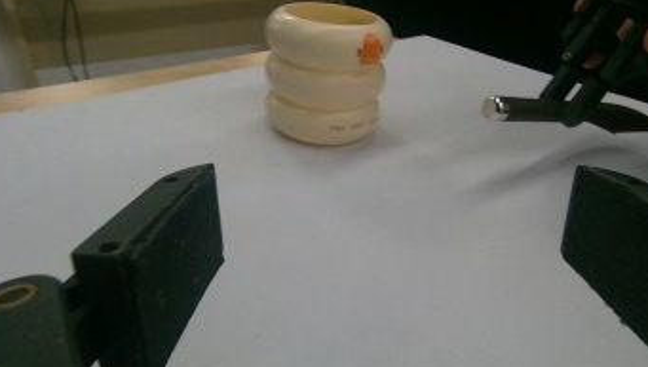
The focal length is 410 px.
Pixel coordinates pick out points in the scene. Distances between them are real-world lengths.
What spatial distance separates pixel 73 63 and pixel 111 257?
62.06 inches

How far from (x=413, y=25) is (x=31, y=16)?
1158mm

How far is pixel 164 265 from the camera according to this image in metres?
0.075

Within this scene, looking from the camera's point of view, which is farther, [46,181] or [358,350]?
[46,181]

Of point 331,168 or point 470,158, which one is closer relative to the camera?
point 331,168

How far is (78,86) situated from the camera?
0.461 metres

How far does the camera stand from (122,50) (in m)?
1.418

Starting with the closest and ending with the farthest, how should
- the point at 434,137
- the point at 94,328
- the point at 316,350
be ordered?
the point at 94,328 → the point at 316,350 → the point at 434,137

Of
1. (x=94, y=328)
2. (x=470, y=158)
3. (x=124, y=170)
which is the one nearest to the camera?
(x=94, y=328)

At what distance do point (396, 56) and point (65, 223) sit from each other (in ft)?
1.543

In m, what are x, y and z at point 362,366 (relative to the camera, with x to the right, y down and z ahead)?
(0.017, 0.081, 0.182)

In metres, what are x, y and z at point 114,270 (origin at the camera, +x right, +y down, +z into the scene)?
(-0.032, 0.013, 0.065)

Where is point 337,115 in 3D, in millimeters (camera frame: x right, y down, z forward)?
(11, -55, 330)

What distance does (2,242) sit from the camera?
23.1 centimetres

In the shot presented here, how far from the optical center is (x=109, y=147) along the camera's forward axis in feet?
1.054

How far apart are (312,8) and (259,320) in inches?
10.70

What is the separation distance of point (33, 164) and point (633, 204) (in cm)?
34.0

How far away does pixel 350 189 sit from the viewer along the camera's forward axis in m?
0.298

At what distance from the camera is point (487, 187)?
31.4 cm

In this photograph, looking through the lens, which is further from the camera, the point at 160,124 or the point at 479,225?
the point at 160,124

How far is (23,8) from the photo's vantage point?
4.096 ft

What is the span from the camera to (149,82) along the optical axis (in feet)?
1.565

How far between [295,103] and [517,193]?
18.9 cm
